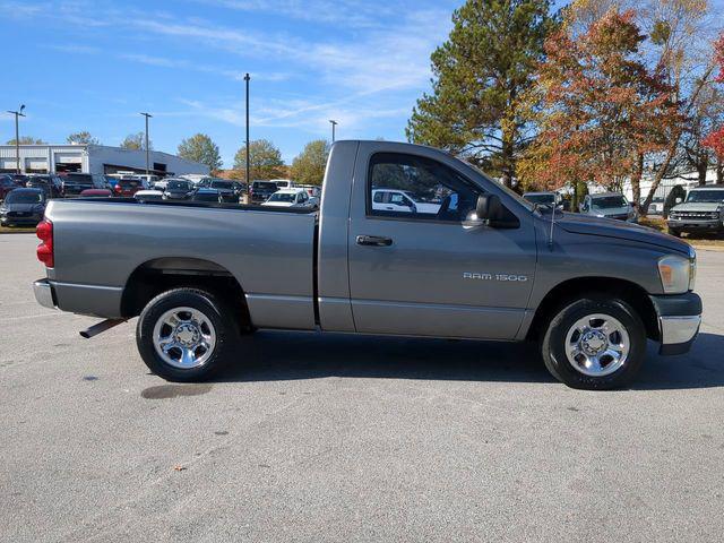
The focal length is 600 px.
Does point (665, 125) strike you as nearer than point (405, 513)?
No

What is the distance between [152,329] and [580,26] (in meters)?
32.6

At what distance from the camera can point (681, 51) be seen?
29469 millimetres

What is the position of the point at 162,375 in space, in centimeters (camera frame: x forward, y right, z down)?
(501, -168, 87)

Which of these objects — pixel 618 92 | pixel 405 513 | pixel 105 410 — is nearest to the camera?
pixel 405 513

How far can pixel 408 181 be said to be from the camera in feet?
16.3

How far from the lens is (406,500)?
315 cm

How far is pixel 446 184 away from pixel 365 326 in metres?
1.35

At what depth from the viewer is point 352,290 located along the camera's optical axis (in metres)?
4.86

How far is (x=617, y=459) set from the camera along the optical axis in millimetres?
3664

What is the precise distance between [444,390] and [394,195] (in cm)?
166

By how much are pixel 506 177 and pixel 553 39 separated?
29.1 ft

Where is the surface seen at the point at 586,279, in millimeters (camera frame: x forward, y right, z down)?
(4930, 1859, 70)

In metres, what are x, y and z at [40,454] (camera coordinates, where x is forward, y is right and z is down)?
(3.66, -1.98, 1.12)

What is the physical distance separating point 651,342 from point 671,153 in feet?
80.2

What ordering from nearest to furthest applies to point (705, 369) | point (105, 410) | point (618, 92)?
point (105, 410)
point (705, 369)
point (618, 92)

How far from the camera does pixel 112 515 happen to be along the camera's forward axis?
2.99m

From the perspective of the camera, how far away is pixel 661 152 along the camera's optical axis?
90.6 ft

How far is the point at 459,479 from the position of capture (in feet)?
11.1

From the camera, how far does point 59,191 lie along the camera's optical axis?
117ft

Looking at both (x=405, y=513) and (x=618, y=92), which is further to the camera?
(x=618, y=92)

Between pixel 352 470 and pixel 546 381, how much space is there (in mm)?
2384

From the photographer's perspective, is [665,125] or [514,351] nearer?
[514,351]
